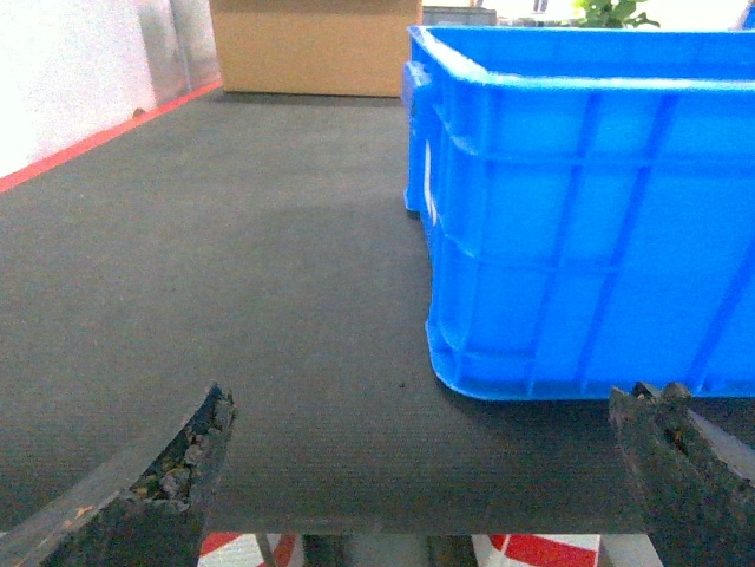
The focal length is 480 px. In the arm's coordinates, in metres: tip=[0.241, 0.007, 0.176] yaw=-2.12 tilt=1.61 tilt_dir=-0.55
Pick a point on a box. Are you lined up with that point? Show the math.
Box: pixel (580, 189)
Spot straight below the gripper: below the image
Offset right in the image ≈ 0.074 m
Offset up in the image ≈ 0.125 m
Image right, in the arm's axes = (cos(yaw), sin(yaw)) = (cos(-2.12), sin(-2.12)) = (-0.522, -0.853)
Image up, in the arm's axes = (-sin(yaw), cos(yaw)) = (0.853, -0.522)
Move = offset right * image right + offset up * image up = 0.074 * (-0.522, -0.853) + 0.125 * (0.853, -0.522) = (0.068, -0.128) m
New position = tip + move = (0.241, 0.007) + (0.068, -0.128) = (0.309, -0.121) m
Distance to move = sqrt(0.068^2 + (-0.128)^2) = 0.145 m
Lined up (within 0.02 m)? 0.145 >= 0.02, so no
